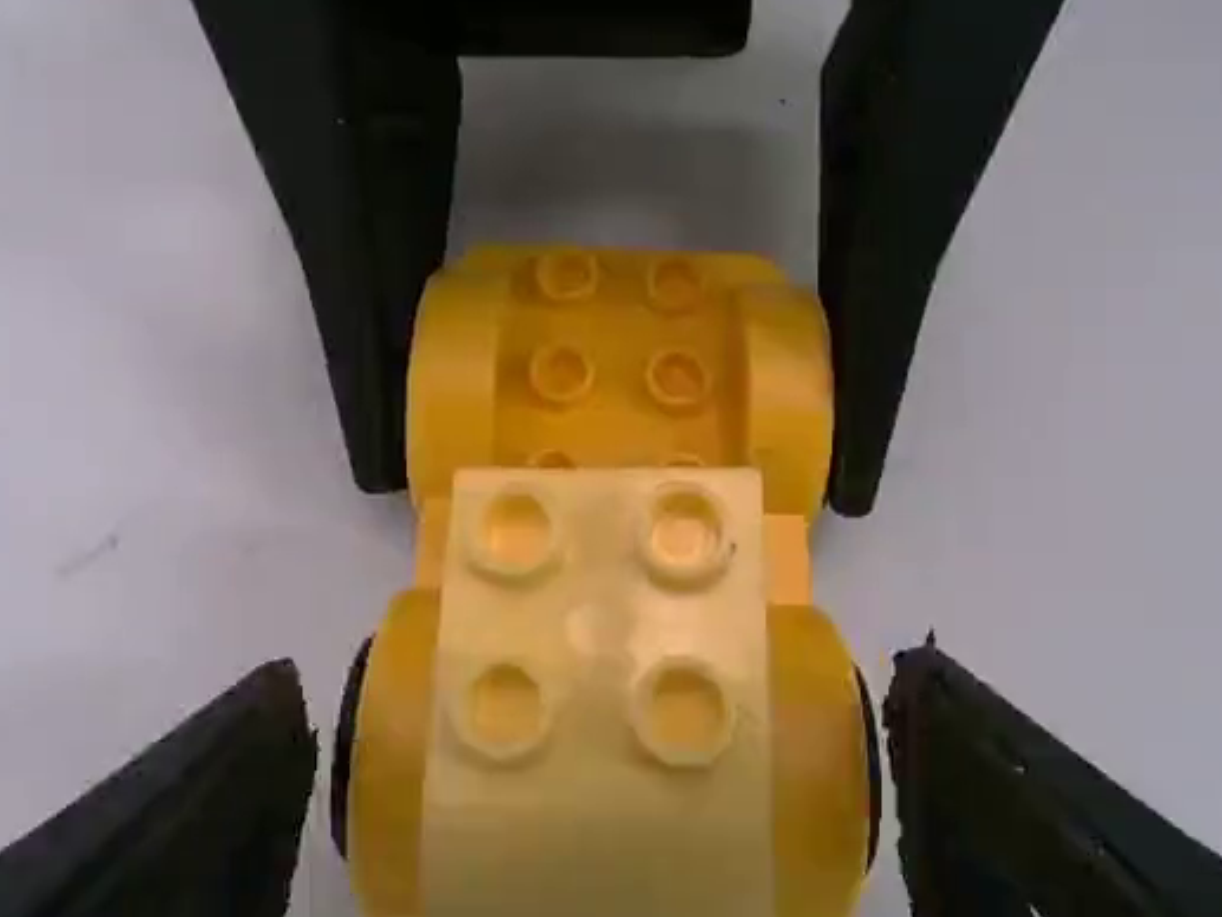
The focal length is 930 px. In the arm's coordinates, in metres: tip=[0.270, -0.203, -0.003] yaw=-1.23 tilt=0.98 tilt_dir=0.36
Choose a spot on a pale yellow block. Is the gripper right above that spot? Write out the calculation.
Pale yellow block: at (599, 705)
Where the gripper would land: (601, 707)
Offset right in the picture: about 0.000 m
Offset up in the picture: about 0.000 m
Picture right, in the arm's axes = (cos(yaw), sin(yaw)) = (cos(-1.23), sin(-1.23)) = (0.334, -0.942)
Picture up, in the arm's axes = (-sin(yaw), cos(yaw)) = (0.942, 0.334)
Move = offset right * picture right + offset up * picture up = 0.000 * (0.334, -0.942) + 0.000 * (0.942, 0.334) = (0.000, 0.000) m
Target = tip + move = (0.270, -0.203) + (0.000, 0.000) = (0.270, -0.203) m
Distance to move = sqrt(0.000^2 + 0.000^2) = 0.000 m
Lined up (within 0.02 m)? 0.000 < 0.02, so yes
